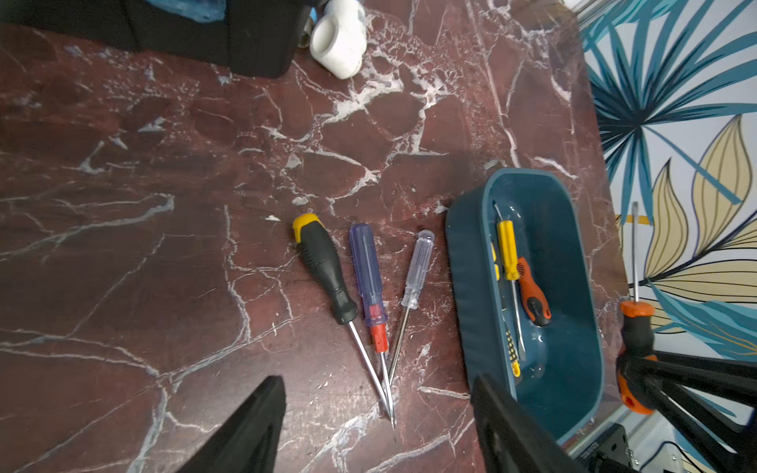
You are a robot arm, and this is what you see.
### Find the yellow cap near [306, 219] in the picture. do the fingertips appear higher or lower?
Lower.

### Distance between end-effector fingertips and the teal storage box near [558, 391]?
About 31.7 centimeters.

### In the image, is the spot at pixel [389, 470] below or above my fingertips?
Below.

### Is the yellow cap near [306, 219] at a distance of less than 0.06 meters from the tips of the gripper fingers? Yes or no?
No.

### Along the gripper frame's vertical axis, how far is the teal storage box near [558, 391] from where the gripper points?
19.9 centimeters down.

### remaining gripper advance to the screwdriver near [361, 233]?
About 14.3 centimeters.

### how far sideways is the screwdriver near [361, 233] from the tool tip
1.4 centimeters left.

